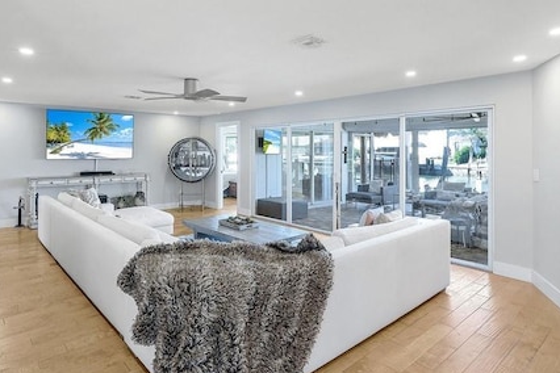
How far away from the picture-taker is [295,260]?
6.83 ft

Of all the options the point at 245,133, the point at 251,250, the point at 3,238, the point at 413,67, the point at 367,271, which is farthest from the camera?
the point at 245,133

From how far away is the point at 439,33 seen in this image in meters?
2.69

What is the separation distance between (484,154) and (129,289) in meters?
4.22

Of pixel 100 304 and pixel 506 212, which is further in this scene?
pixel 506 212

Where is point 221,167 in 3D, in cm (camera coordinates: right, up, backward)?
(-142, 48, -842)

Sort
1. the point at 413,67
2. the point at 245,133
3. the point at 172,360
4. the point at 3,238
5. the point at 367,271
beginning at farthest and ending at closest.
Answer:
the point at 245,133 > the point at 3,238 > the point at 413,67 > the point at 367,271 > the point at 172,360

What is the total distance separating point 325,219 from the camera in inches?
255

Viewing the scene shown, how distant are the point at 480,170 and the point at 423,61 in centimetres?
178

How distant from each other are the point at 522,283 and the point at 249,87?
12.5 ft

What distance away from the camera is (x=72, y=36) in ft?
8.27

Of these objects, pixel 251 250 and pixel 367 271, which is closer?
pixel 251 250

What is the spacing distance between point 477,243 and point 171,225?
4.01 meters

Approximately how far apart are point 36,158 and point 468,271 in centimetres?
711

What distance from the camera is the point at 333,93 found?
17.4 feet

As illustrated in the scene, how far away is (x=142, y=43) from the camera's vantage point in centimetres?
276

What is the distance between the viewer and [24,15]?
6.89ft

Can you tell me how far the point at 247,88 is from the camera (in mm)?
4792

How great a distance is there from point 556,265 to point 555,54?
1.94 meters

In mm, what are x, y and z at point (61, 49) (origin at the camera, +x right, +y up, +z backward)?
(-1892, 1185, -2846)

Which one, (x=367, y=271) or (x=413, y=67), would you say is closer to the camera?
(x=367, y=271)

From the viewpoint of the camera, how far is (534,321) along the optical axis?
10.7ft

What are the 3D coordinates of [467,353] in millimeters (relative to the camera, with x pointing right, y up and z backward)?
(1263, -1129, -2699)
